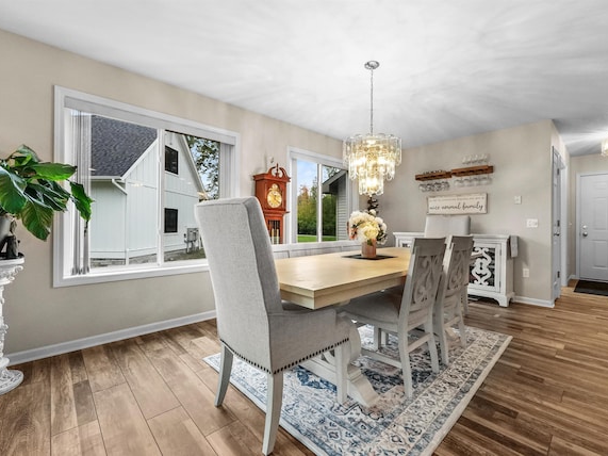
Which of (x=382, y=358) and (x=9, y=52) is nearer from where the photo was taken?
(x=382, y=358)

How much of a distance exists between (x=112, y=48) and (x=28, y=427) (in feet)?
8.59

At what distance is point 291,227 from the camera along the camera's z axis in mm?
4253

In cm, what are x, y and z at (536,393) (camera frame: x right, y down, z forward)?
(144, 103, 180)

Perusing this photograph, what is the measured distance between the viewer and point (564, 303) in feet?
12.7

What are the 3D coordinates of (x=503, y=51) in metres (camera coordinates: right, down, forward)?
(1.56, -1.38, 2.28)

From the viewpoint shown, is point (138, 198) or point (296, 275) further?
point (138, 198)

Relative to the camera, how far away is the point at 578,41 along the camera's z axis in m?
2.11

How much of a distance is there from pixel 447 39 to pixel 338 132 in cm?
240

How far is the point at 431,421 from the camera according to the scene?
5.12ft

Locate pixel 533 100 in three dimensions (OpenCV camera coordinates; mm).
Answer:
(2518, -1391, 3169)

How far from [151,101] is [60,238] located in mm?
1479

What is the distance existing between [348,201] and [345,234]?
0.57 metres

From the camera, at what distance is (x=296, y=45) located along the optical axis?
2.31 metres

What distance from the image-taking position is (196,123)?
3273 mm

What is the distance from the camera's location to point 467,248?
231 cm

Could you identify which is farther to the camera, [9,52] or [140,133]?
[140,133]

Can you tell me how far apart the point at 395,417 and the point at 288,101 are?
3125 millimetres

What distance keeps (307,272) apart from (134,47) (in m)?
2.26

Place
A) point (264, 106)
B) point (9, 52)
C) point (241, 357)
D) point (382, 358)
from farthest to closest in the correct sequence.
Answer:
point (264, 106) → point (9, 52) → point (382, 358) → point (241, 357)

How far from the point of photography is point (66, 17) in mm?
2122

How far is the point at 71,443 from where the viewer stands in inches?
58.3

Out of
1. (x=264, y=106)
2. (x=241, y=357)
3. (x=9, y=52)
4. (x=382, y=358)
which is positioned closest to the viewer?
(x=241, y=357)
